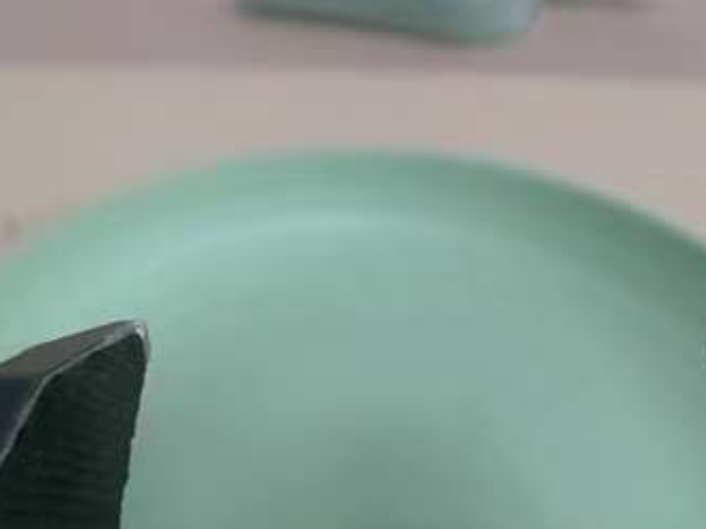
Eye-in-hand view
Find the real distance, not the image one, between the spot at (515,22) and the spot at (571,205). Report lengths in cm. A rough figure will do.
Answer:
15 centimetres
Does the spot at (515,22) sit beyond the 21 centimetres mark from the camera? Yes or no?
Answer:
yes
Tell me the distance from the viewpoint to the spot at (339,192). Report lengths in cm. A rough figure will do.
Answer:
23 centimetres
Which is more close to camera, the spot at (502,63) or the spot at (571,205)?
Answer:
the spot at (571,205)
